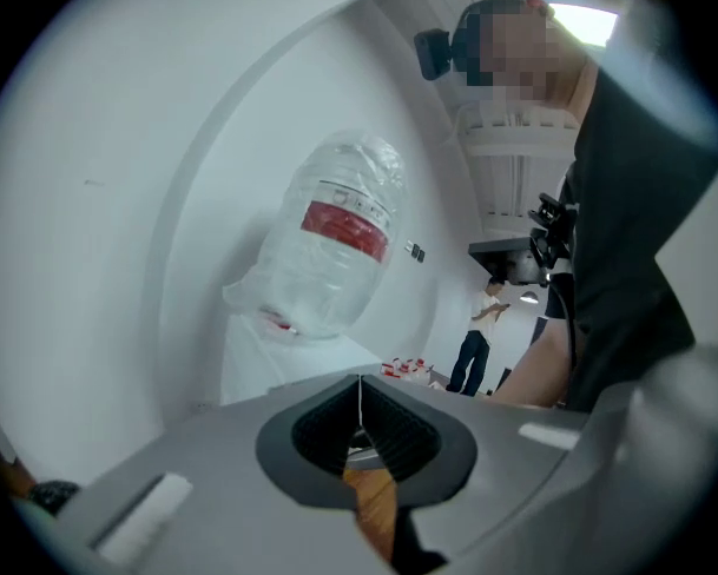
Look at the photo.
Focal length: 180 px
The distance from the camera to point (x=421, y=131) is 42.6 in.
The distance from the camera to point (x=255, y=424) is 2.0 in.
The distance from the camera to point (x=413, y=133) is 40.4 in.
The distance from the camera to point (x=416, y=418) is 2.4 in.
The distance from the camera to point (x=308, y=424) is 2.5 in.
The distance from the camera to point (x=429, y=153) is 47.8 in.
